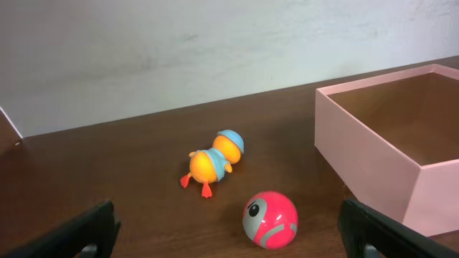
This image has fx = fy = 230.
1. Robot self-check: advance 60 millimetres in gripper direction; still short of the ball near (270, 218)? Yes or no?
yes
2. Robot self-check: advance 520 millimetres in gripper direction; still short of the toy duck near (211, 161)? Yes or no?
no
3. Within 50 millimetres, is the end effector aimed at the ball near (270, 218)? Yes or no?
no
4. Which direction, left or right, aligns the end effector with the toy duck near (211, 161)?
left
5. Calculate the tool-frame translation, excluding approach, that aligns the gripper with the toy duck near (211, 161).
left: 28 millimetres; down: 117 millimetres
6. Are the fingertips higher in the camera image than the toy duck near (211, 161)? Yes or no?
no
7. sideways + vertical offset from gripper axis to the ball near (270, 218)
right: 39 millimetres; down: 104 millimetres
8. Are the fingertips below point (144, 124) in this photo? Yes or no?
yes
